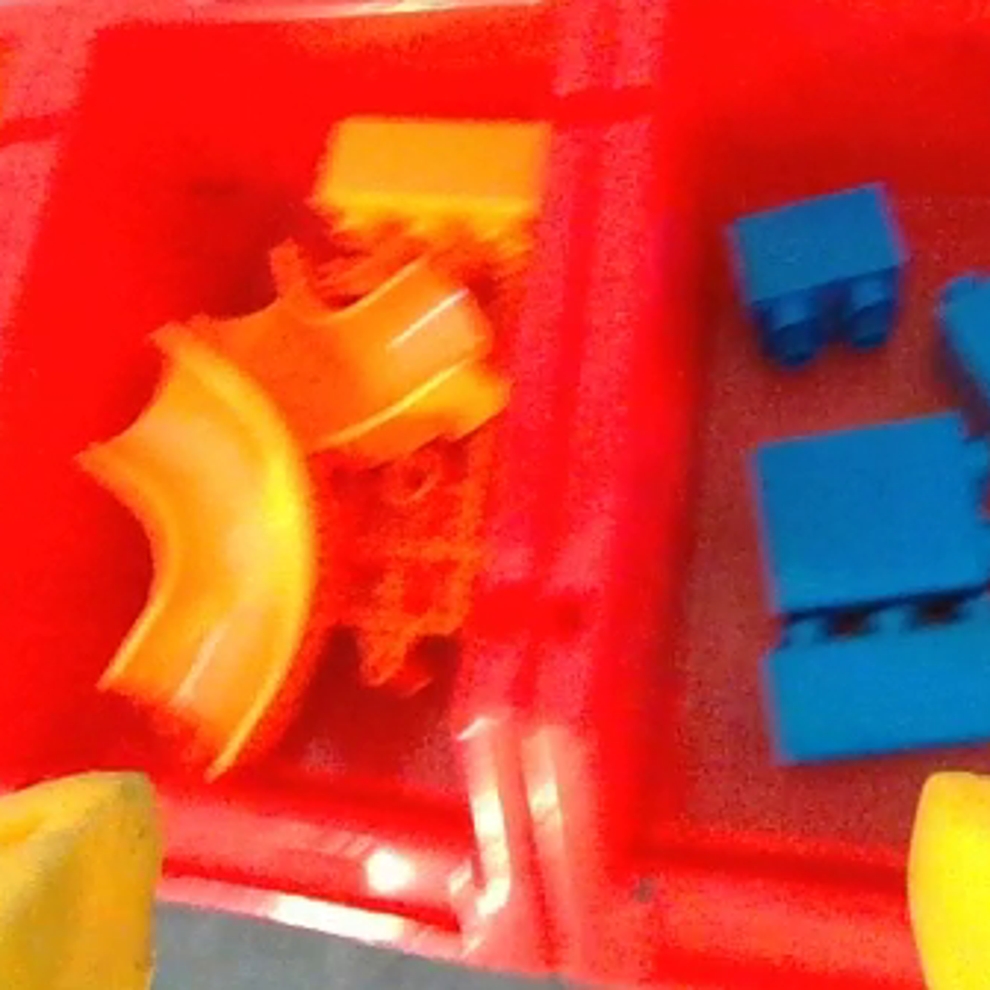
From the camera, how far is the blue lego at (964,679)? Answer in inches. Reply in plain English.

The blue lego at (964,679) sits 7.7 in from the camera.

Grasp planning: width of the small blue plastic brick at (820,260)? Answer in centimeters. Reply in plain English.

Side to side, the width of the small blue plastic brick at (820,260) is about 3.2 cm.

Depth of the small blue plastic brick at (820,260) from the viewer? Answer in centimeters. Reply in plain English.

The z-distance from the camera to the small blue plastic brick at (820,260) is 23.0 cm.

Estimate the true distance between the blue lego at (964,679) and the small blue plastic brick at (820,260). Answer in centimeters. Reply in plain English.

The segment joining the blue lego at (964,679) and the small blue plastic brick at (820,260) has a length of 8.4 cm.

